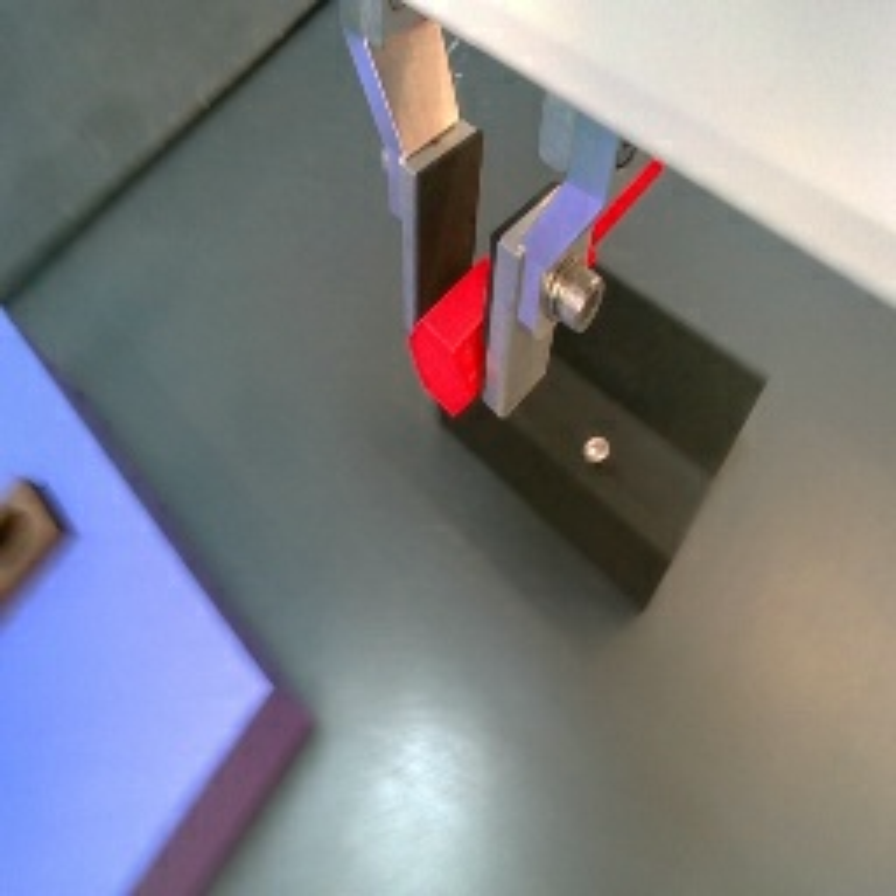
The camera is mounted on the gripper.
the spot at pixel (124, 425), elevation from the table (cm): 0.0
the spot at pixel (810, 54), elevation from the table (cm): 20.4
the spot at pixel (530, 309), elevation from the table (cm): 14.9
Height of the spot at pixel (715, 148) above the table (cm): 19.6
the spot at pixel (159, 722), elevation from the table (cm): 5.4
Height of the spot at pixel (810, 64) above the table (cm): 20.4
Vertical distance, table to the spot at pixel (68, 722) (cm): 5.4
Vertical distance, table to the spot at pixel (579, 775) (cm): 0.0
